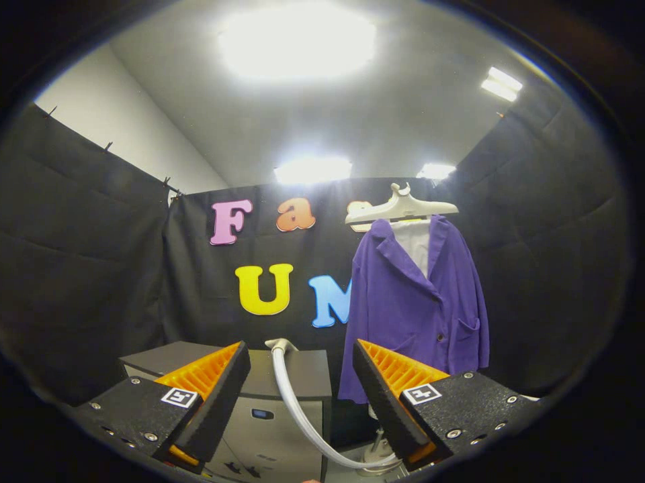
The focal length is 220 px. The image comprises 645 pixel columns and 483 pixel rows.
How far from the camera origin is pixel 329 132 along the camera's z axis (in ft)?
7.55

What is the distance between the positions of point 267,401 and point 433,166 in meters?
3.58

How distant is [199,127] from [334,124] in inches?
59.03

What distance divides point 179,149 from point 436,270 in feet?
8.19

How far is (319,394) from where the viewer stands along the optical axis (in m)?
0.31

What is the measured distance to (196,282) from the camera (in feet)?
3.40

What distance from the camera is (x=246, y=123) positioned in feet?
6.48

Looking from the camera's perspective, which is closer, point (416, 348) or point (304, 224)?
point (416, 348)

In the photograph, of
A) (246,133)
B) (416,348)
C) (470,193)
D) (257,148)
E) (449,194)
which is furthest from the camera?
(257,148)

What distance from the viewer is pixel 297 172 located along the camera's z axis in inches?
120.61

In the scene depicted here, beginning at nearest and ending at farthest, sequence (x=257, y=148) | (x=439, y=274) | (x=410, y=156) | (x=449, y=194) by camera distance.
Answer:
1. (x=439, y=274)
2. (x=449, y=194)
3. (x=257, y=148)
4. (x=410, y=156)

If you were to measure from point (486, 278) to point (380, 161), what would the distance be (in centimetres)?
252.2

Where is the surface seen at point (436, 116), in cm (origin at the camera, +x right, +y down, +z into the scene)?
(137.9, -167.8, 190.9)

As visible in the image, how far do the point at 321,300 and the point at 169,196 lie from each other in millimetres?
1302

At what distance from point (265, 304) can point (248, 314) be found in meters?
0.10

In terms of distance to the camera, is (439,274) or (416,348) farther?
(439,274)

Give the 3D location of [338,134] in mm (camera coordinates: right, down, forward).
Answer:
(220, -1469, 2348)

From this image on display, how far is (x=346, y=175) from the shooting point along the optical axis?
3.24 m

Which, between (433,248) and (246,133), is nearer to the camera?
(433,248)

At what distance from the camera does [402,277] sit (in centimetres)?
55.0

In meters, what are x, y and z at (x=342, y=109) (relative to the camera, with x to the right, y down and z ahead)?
(0.259, -1.602, 1.932)

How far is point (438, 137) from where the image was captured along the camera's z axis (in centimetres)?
230.5

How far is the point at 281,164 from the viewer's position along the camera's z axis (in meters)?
2.86
